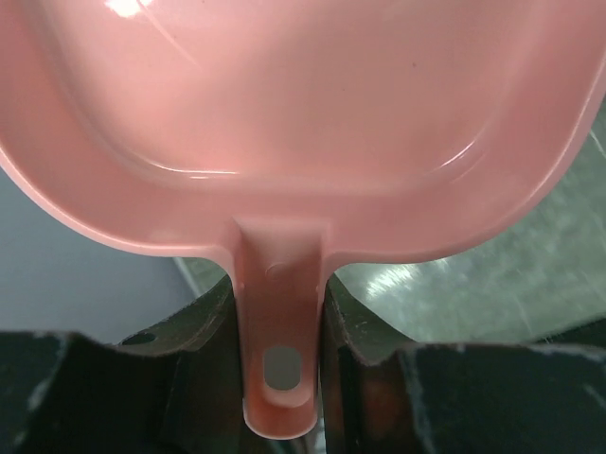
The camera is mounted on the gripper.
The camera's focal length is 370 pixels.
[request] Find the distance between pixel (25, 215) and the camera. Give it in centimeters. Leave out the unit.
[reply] 40.0
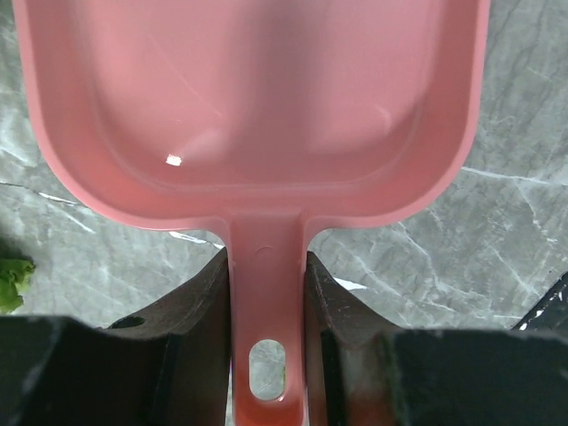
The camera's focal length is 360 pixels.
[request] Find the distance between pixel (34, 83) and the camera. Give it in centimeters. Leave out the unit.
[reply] 10.3
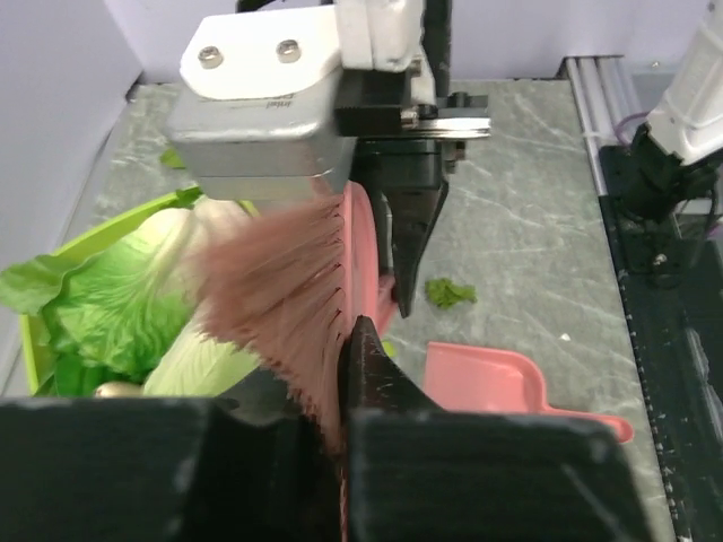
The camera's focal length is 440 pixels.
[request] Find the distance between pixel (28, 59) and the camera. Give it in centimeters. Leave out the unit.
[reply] 54.4
